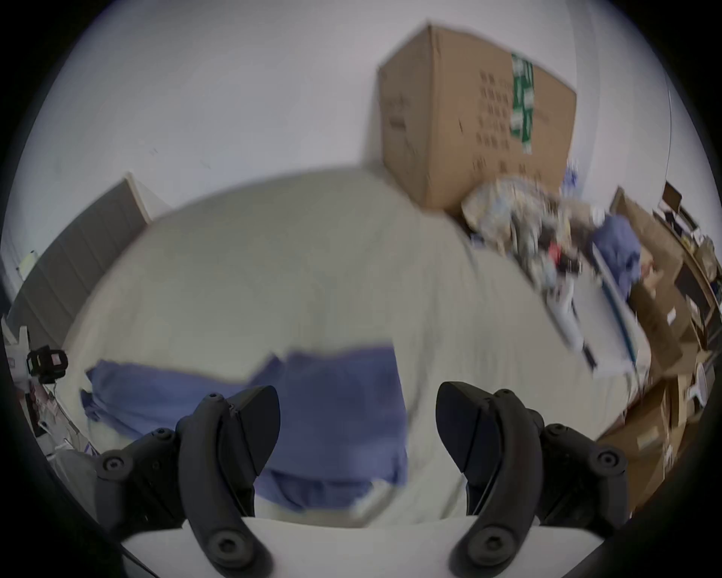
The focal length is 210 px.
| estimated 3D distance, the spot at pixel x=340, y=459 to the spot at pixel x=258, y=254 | 41 centimetres |
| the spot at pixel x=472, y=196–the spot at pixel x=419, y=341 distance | 40 centimetres |
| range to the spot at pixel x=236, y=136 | 74 centimetres |
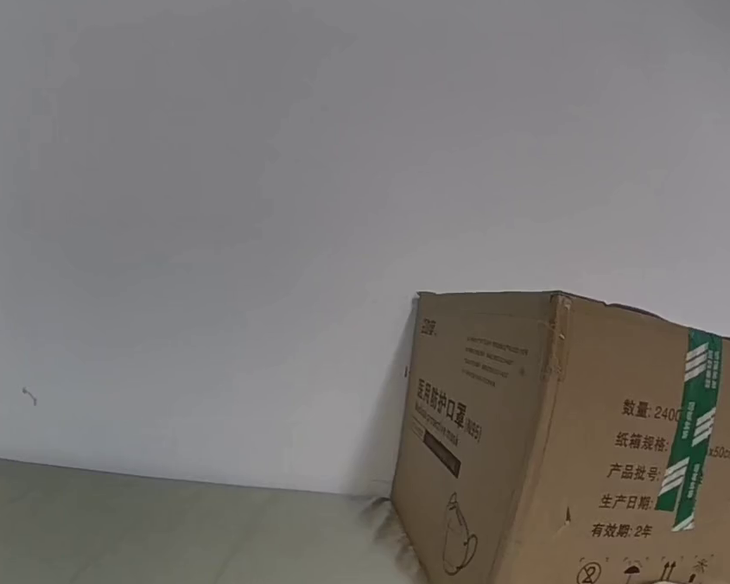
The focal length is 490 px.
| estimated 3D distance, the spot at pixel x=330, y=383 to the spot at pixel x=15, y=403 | 79 centimetres |
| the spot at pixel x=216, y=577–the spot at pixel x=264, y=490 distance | 39 centimetres |
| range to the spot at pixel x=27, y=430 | 98 centimetres |
